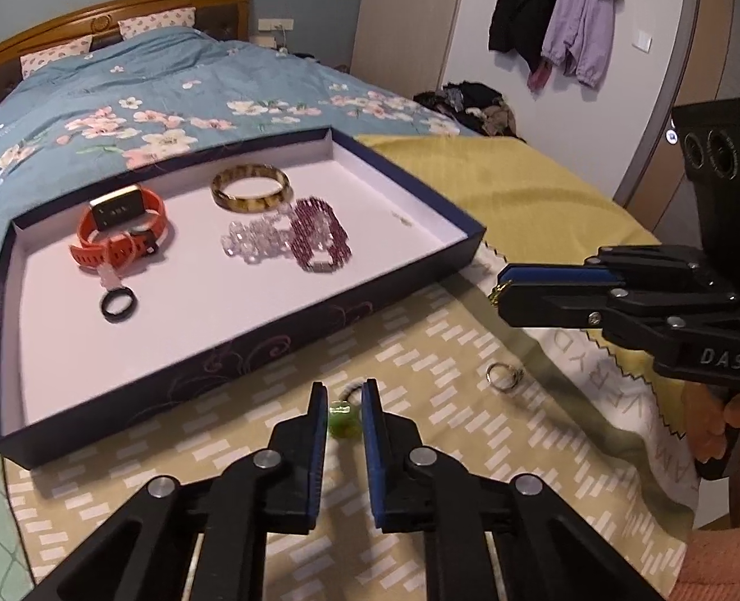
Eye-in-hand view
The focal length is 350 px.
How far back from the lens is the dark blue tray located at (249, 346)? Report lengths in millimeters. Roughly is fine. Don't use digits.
one hundred thirty-six millimetres
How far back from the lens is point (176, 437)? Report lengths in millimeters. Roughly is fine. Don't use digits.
one hundred twenty-two millimetres
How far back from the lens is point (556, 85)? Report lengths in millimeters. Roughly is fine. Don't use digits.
one thousand two hundred twenty-seven millimetres
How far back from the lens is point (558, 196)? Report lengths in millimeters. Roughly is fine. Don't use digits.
three hundred seventy-three millimetres
